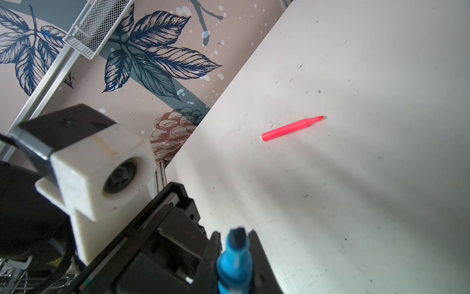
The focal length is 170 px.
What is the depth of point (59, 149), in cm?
6.4
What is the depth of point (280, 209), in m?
0.271
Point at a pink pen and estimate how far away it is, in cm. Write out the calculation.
Location: (306, 123)
Edges: (261, 138), (323, 117)
Apparent span = √((323 - 261)² + (138 - 117)²) = 65 px
Physical span ≈ 11.9 cm
Distance from the camera = focal length × physical span / apparent span = 170 × 11.9 / 65 = 31.1 cm
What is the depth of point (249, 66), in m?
0.540
